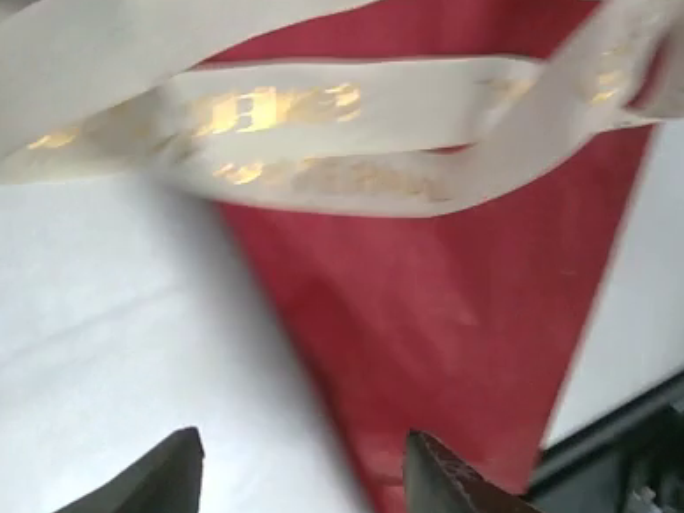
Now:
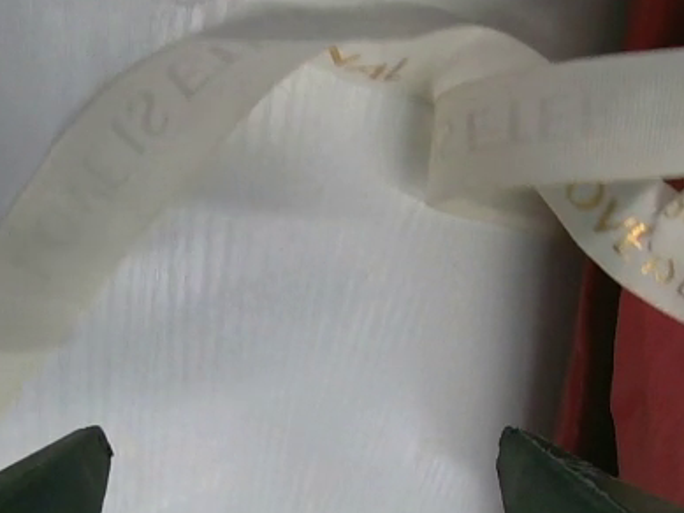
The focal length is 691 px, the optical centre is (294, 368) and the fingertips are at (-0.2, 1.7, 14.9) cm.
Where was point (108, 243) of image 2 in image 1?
out of view
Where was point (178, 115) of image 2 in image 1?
out of view
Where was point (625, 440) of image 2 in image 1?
[323, 328]
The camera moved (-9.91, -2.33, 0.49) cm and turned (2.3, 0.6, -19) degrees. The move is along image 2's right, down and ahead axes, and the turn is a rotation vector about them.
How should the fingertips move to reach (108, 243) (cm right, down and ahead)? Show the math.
In image 1: out of view, so can't triangulate
Depth by eye ~ 16.2 cm
Right of the camera = (x - centre x) * depth / focal length = (108 - 294) * 16.2 / 691 = -4.4 cm
Down from the camera = (y - centre y) * depth / focal length = (243 - 368) * 16.2 / 691 = -2.9 cm
Offset = (right, down, depth) - fingertips = (-4.4, -2.9, 16.2) - (-0.2, 1.7, 14.9) = (-4.2, -4.6, 1.3) cm
Between the fingers? no
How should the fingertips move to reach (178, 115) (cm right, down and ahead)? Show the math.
In image 1: out of view, so can't triangulate
Depth by eye ~ 15.3 cm
Right of the camera = (x - centre x) * depth / focal length = (178 - 294) * 15.3 / 691 = -2.6 cm
Down from the camera = (y - centre y) * depth / focal length = (115 - 368) * 15.3 / 691 = -5.6 cm
Offset = (right, down, depth) - fingertips = (-2.6, -5.6, 15.3) - (-0.2, 1.7, 14.9) = (-2.4, -7.3, 0.4) cm
Between the fingers? no
